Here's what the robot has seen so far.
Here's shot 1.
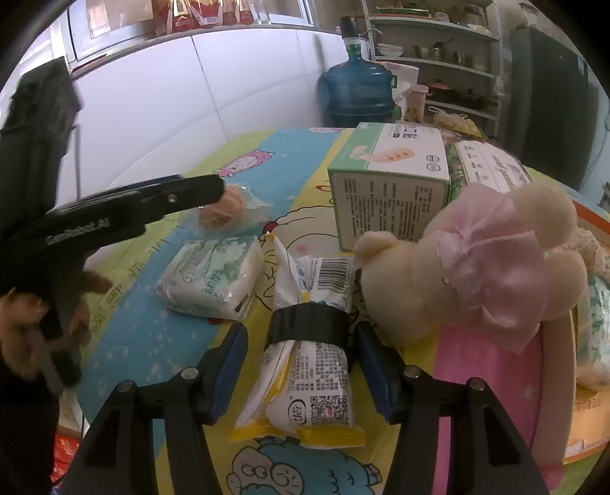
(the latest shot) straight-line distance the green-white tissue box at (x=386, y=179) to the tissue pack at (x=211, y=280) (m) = 0.117
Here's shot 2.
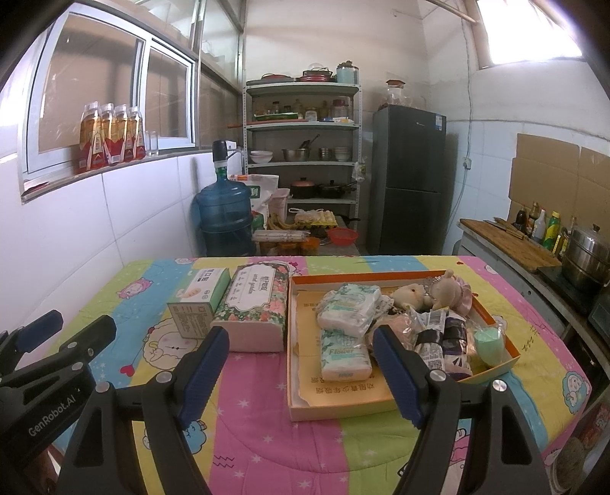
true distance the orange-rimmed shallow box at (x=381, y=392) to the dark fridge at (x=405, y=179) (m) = 1.907
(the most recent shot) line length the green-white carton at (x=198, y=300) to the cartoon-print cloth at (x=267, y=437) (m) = 0.179
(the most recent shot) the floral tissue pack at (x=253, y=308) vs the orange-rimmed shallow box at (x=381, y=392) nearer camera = orange-rimmed shallow box
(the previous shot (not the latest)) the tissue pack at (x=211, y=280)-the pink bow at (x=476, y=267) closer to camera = pink bow
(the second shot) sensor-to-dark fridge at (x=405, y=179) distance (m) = 1.732
